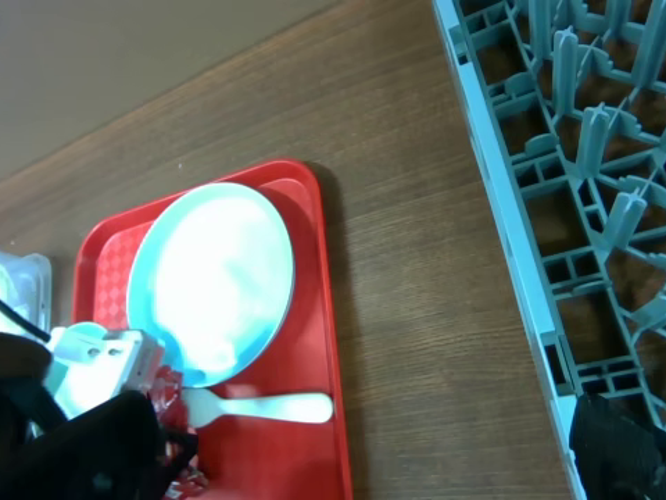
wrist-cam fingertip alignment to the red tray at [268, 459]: 74 mm to the left, 228 mm down
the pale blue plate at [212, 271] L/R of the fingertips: left
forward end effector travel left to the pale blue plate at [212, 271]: 304 mm
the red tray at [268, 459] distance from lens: 356 mm
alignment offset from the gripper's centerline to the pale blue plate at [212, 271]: 141 mm to the left, 124 mm down
